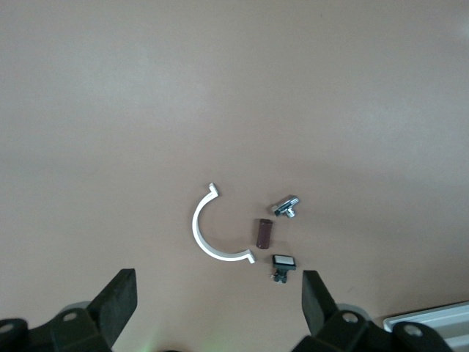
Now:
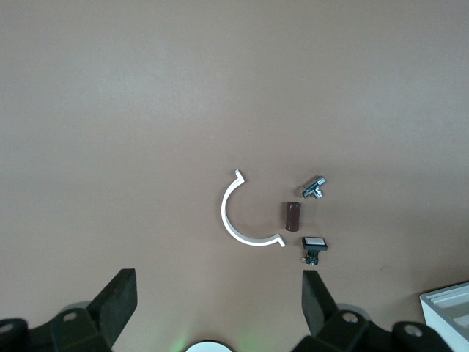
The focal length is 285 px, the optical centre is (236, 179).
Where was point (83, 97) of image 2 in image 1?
[58, 97]
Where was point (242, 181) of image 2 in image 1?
[216, 195]
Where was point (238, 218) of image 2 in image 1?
[209, 231]
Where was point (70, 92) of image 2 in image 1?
[46, 91]
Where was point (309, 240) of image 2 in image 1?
[279, 258]
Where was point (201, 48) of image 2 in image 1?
[183, 58]
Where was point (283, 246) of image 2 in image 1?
[252, 262]
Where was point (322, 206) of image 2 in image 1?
[293, 225]
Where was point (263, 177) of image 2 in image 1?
[237, 193]
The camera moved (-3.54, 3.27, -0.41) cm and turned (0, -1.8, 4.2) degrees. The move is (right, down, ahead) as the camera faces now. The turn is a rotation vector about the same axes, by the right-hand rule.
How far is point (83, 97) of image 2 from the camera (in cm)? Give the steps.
Match in image 1: (58, 97)
Lens distortion: small
With the camera's turn undone = (58, 97) rotated by (0, 1.8, -4.2) degrees = (65, 111)
Parallax in x = 65 − 83 = -18 px
Pixels from centre = 65 − 236 = -171 px
Depth = (focal length × move right − pixels from centre × move ahead) ÷ parallax = (285 × (-3.54) − (-171) × (-0.41)) ÷ (-18) = (-1008.9 − 70.11) ÷ (-18) = -1079.01 ÷ (-18) = 59.9 cm
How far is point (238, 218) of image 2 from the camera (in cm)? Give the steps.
Match in image 1: (209, 231)
Lens distortion: small
With the camera's turn undone = (209, 231) rotated by (0, 1.8, -4.2) degrees = (222, 232)
Parallax in x = 222 − 238 = -16 px
Pixels from centre = 222 − 236 = -14 px
Depth = (focal length × move right − pixels from centre × move ahead) ÷ parallax = (285 × (-3.54) − (-14) × (-0.41)) ÷ (-16) = (-1008.9 − 5.74) ÷ (-16) = -1014.64 ÷ (-16) = 63.4 cm
